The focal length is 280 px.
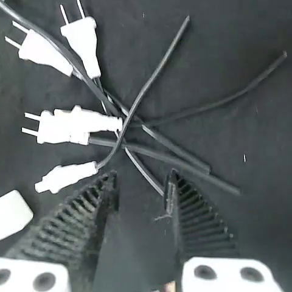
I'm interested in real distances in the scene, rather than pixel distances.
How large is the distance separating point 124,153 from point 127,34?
3.45 inches

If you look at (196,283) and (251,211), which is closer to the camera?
(196,283)

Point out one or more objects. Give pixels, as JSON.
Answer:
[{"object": "crossing black cords", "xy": [190, 109]}]

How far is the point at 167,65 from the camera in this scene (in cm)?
19.8

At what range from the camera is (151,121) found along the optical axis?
0.680ft

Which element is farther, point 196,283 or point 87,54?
point 87,54

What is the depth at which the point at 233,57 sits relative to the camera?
0.193 metres

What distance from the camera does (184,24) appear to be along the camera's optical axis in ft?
0.620

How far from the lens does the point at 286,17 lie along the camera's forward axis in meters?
0.184

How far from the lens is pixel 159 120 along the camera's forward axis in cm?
20.6

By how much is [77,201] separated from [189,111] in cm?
12.2

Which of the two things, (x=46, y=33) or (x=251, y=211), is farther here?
(x=251, y=211)

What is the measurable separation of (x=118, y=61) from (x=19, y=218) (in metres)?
0.148

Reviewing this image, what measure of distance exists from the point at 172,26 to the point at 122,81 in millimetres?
51

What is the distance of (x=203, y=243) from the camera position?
89mm

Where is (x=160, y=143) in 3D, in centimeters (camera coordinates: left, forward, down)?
(-1.1, 21.2, -0.2)

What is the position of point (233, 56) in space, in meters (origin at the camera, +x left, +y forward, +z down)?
(-0.061, 0.193, -0.062)

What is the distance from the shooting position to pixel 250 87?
0.646 ft
